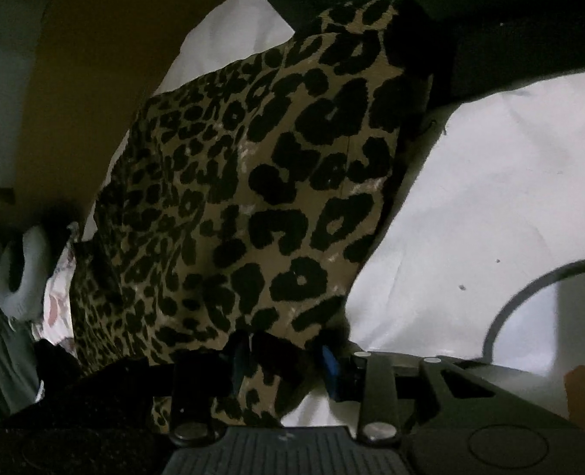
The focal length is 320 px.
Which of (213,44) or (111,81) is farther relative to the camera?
(111,81)

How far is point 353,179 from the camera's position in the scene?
11.7 centimetres

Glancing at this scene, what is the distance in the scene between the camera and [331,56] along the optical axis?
4.36 inches

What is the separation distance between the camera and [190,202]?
0.223m

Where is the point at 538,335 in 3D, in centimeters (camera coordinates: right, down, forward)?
(7.9, 2.9, 7.8)

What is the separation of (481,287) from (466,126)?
0.197 ft

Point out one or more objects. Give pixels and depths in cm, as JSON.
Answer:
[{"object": "white cloth", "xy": [507, 177], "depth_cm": 9.5}]

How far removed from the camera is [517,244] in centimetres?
9.0

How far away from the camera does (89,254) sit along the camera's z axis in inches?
14.81

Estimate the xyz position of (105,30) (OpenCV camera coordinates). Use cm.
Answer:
(-22.7, -26.4, 29.1)

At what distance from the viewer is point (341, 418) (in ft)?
0.411

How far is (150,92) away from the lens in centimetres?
41.9

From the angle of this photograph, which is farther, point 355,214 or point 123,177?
point 123,177

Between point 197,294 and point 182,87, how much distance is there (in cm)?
19.1

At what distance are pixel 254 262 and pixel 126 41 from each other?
370 millimetres

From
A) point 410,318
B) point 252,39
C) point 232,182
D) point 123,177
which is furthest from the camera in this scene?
point 123,177

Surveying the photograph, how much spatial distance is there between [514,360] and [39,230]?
3.111 ft

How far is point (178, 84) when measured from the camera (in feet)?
0.982
